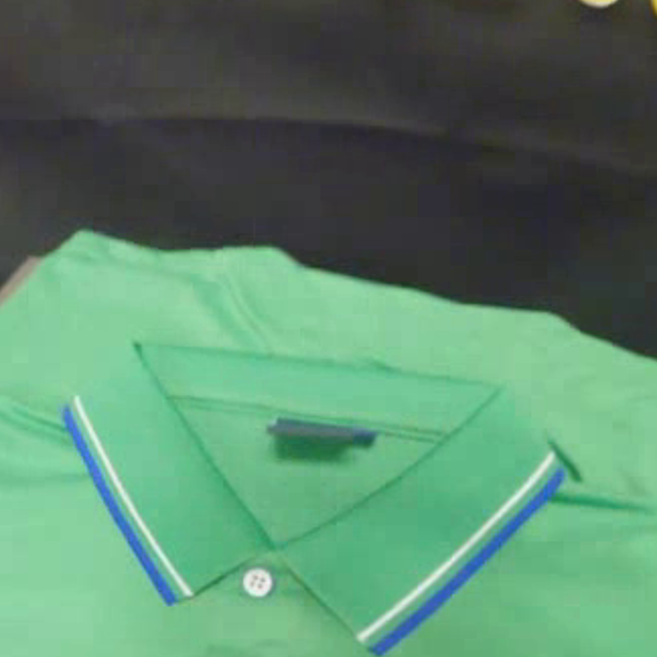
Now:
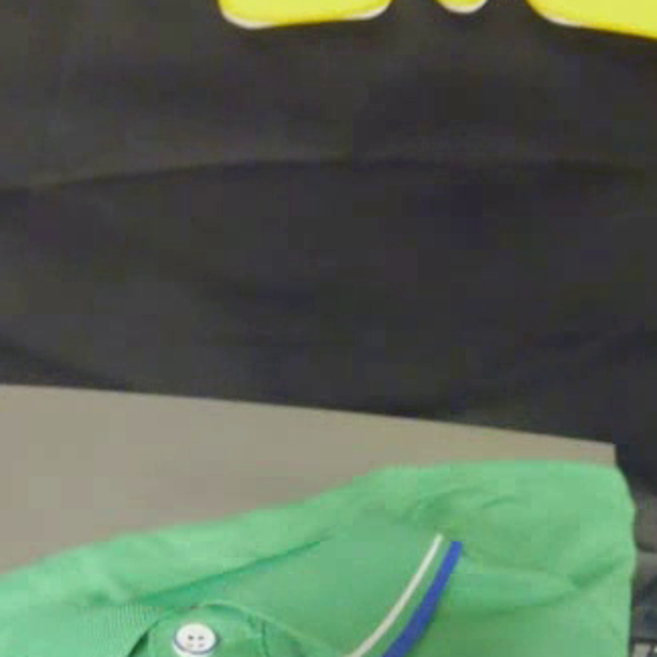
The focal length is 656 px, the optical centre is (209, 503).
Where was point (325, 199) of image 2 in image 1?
[402, 178]
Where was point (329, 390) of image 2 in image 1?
hidden
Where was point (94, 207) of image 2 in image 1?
[160, 150]
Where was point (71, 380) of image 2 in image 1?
hidden
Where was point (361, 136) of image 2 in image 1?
[456, 116]
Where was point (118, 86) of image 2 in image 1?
[227, 21]
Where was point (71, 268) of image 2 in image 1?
[116, 216]
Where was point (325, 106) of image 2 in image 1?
[428, 78]
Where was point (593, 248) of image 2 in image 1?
[652, 274]
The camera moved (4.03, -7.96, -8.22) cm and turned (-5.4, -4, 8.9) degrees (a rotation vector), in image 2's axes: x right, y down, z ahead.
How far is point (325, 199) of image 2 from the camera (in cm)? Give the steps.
Same point in image 1: (402, 178)
Lens distortion: too large to triangulate
Depth by eye ~ 52.1 cm
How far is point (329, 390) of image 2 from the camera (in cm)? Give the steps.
Same point in image 1: hidden, so can't triangulate
Depth by eye ~ 82.4 cm
